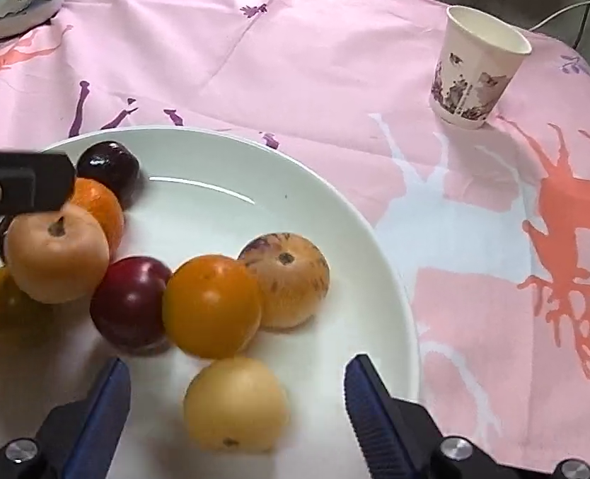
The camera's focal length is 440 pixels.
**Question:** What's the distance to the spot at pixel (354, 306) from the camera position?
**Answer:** approx. 19.4cm

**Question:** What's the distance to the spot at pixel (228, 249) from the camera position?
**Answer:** approx. 22.1cm

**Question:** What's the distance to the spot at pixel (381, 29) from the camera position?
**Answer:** approx. 42.3cm

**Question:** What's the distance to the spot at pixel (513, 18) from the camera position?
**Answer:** approx. 85.6cm

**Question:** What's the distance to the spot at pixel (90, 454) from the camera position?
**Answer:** approx. 7.5cm

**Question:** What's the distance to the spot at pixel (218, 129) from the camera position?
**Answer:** approx. 29.2cm

